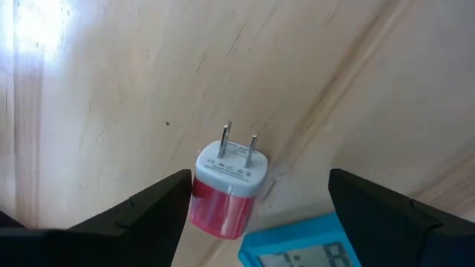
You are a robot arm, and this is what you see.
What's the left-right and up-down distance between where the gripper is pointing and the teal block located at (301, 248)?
21 millimeters right, 38 millimeters down.

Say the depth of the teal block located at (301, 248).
119 millimeters.

